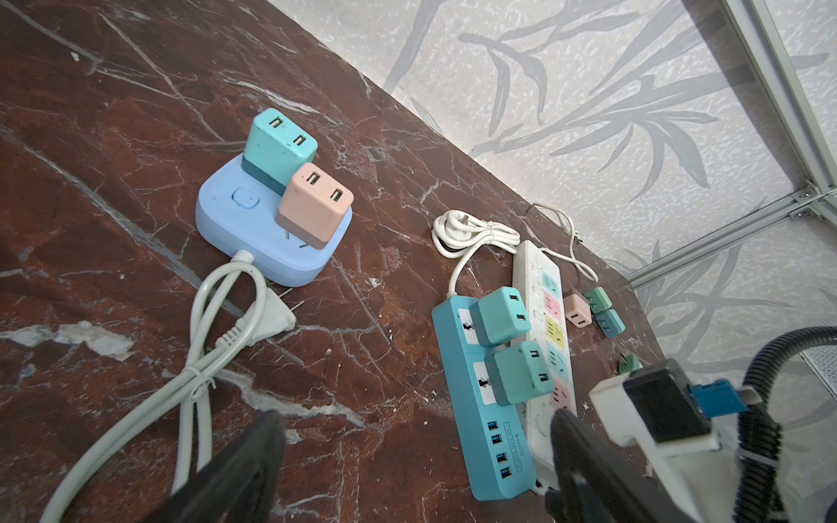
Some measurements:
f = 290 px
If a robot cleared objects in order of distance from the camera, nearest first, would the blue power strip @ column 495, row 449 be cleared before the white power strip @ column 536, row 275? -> yes
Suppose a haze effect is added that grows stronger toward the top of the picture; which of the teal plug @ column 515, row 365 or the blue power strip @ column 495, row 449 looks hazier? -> the teal plug
